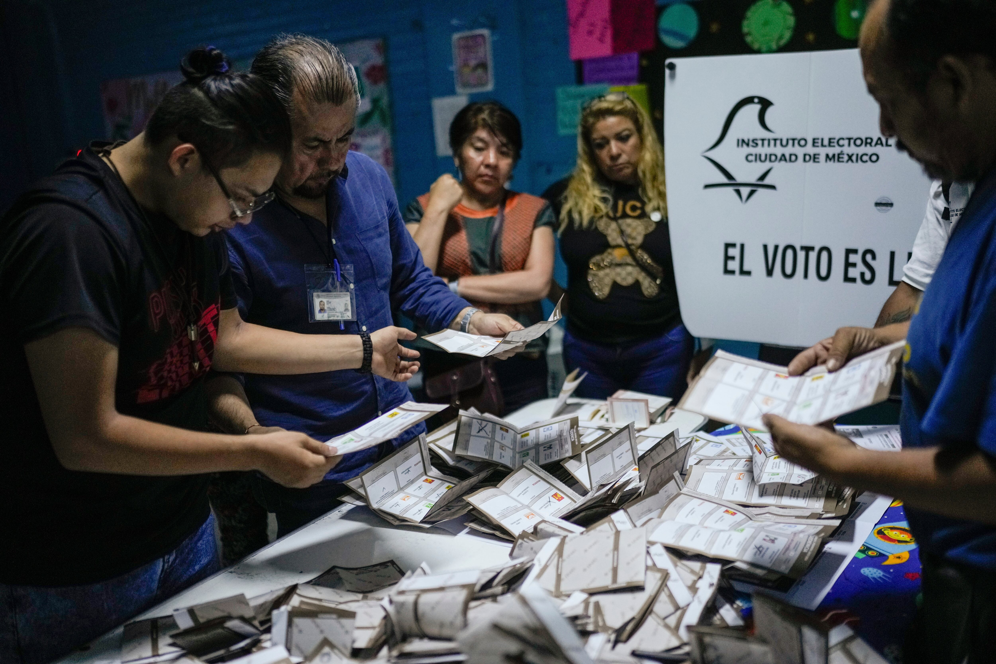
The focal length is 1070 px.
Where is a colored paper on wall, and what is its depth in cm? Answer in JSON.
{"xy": [372, 101], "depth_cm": 372.6}
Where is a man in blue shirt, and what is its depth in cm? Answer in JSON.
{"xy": [332, 266], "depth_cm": 194.5}
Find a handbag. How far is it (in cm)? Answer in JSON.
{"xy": [468, 388], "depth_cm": 251.6}
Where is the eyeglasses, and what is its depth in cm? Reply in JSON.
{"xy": [231, 200], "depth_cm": 158.2}
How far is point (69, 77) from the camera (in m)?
4.520
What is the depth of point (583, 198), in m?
2.806
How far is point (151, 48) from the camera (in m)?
4.225
